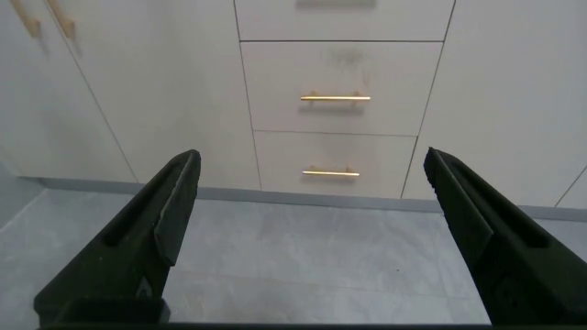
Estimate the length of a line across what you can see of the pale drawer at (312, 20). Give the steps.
Physical size: about 39.2 cm
Edge pixels: (238, 20), (448, 20)
Size in pixels = 448 - 238 = 210 px
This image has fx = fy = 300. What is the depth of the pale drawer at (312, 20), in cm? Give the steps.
Distance from the camera = focal length * physical size / size in pixels = 300 * 39.2 / 210 = 56.0 cm
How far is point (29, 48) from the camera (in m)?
0.678
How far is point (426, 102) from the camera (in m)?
0.636
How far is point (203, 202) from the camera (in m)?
1.016
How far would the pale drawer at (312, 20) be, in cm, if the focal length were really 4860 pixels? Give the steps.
Distance from the camera = focal length * physical size / size in pixels = 4860 * 39.2 / 210 = 907.2 cm
